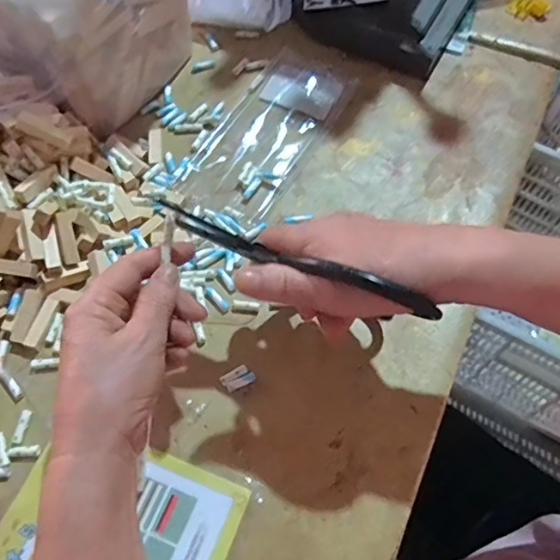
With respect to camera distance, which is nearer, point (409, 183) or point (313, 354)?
point (313, 354)

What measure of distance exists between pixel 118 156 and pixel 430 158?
274 millimetres

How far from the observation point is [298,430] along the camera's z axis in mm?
366

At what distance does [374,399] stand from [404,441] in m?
0.035

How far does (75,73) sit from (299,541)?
38.9 centimetres

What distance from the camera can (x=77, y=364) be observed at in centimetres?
26.8

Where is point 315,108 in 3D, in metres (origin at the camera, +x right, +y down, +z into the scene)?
(0.034, -0.163, 0.513)

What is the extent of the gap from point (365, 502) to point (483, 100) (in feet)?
1.278

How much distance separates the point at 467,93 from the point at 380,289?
13.27 inches

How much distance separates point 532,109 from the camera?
1.684 ft

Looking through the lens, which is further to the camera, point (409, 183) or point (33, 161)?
point (409, 183)

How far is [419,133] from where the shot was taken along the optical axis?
50.1 centimetres

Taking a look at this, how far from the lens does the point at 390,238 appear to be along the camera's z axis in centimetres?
30.2

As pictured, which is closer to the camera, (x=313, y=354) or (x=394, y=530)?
(x=394, y=530)

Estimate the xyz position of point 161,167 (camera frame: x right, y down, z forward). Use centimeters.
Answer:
(-10.3, -9.8, 46.6)

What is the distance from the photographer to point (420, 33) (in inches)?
20.62

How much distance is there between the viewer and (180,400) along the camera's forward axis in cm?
37.1

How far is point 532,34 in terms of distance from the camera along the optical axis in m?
0.575

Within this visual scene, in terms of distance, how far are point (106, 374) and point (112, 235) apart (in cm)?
18.0

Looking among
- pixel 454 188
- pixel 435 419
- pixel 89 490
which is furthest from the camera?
pixel 454 188

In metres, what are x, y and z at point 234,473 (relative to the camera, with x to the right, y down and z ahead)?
(-0.030, 0.129, 0.350)

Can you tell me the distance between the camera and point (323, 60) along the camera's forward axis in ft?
1.795

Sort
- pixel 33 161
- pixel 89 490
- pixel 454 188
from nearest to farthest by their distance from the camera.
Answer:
pixel 89 490 < pixel 33 161 < pixel 454 188
